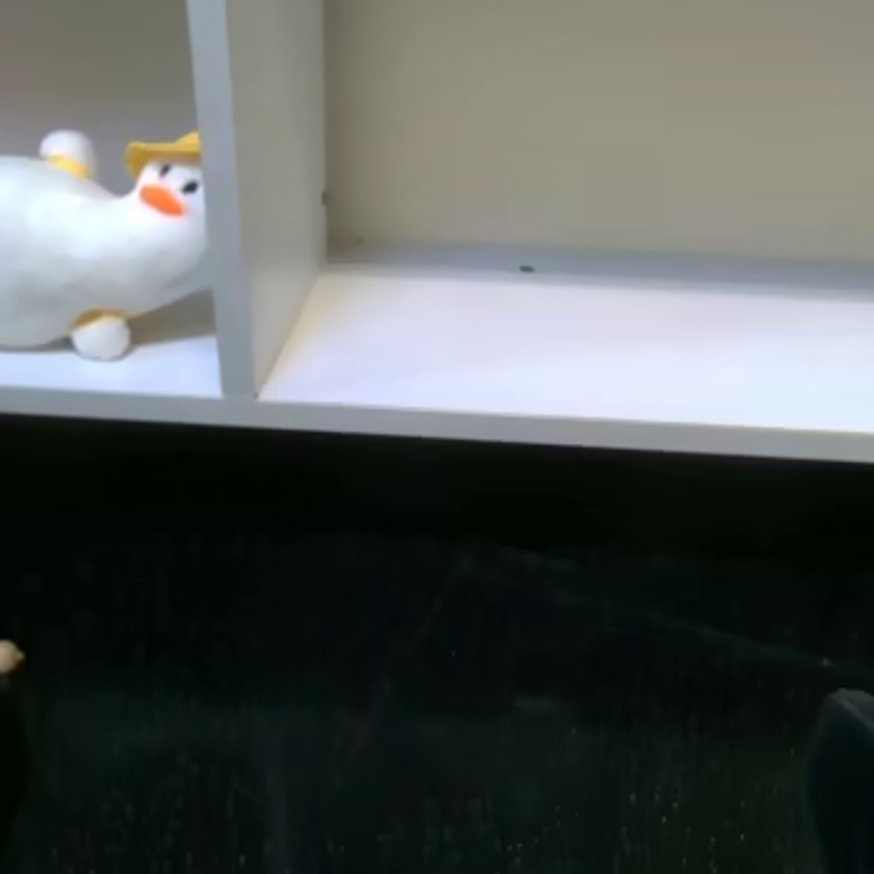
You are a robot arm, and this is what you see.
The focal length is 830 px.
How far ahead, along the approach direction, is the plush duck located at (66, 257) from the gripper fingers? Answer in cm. 23.3 centimetres
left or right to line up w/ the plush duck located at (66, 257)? left
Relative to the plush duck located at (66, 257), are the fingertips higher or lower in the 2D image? lower
